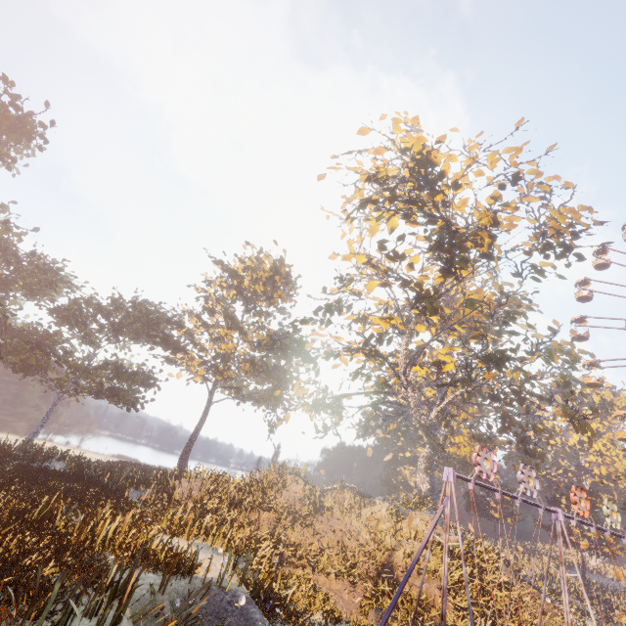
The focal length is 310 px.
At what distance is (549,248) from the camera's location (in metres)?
19.4

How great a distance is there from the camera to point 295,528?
2022 centimetres

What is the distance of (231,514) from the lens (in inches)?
759

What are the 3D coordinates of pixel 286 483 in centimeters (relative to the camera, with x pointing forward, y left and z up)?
(2314, 199, -1262)

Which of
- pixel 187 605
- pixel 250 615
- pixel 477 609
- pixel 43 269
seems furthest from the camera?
pixel 43 269

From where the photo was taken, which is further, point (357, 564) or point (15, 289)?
point (15, 289)

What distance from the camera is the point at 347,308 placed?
64.7 feet

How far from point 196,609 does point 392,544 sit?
13082 mm

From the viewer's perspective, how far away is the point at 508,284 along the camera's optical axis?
90.1ft

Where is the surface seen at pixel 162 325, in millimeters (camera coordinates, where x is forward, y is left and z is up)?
(42688, 20477, -1667)

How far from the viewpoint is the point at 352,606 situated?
15.5 m

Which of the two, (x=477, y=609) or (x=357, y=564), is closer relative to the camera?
(x=477, y=609)

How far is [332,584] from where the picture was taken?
54.8 feet

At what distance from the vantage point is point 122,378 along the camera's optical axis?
111 ft

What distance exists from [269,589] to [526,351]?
20.8 metres

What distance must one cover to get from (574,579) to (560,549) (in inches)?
1832

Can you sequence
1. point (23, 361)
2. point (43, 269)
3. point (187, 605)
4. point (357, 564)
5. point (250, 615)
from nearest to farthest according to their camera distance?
point (187, 605)
point (250, 615)
point (357, 564)
point (23, 361)
point (43, 269)

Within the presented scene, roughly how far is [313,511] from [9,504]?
53.8ft

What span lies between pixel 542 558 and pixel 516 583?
43.3m

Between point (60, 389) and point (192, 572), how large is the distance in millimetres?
37814

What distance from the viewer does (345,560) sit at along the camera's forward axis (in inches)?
687

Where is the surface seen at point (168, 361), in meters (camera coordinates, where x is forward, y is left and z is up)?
(39.59, 18.25, -6.12)

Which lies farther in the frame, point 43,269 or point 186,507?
point 43,269
